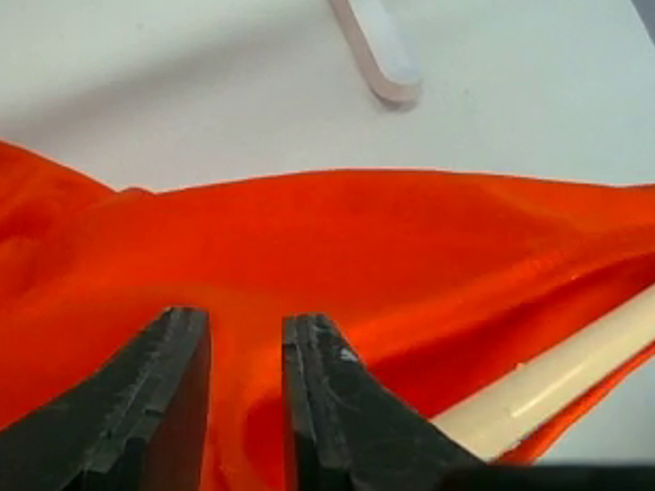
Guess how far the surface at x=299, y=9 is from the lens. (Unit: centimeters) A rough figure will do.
The distance between the lens and the surface at x=299, y=9 is 60 cm.

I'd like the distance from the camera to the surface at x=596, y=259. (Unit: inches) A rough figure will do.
Along the camera's viewing axis, the surface at x=596, y=259 is 10 in out.

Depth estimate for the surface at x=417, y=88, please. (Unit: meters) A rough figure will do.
The distance from the camera to the surface at x=417, y=88 is 0.62 m.

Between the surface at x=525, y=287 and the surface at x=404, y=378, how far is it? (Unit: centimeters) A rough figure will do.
The surface at x=525, y=287 lies at a distance from the surface at x=404, y=378 of about 4 cm.

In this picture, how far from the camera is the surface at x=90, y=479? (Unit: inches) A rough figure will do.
From the lens, the surface at x=90, y=479 is about 3 in away.

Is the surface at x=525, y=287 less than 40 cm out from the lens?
Yep

